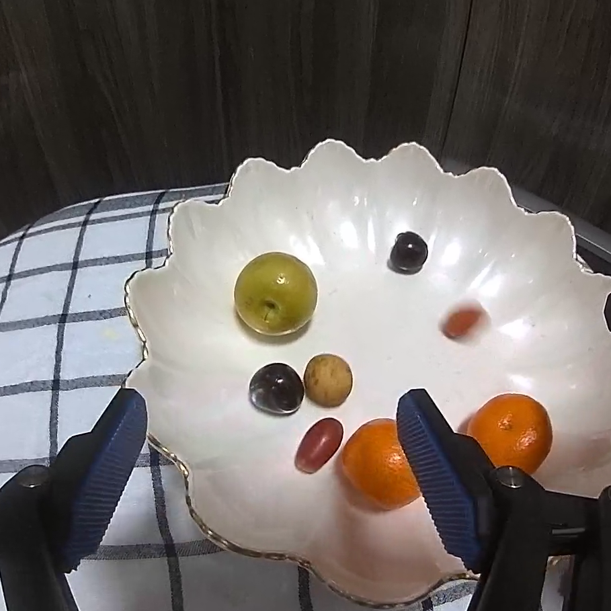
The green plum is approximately 4.6 centimetres in width.
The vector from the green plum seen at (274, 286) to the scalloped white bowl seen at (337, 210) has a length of 9.6 centimetres.
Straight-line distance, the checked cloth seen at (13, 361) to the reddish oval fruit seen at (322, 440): 20.7 centimetres.
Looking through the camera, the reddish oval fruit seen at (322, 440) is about 19.0 centimetres away.
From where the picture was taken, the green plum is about 22.3 centimetres away.
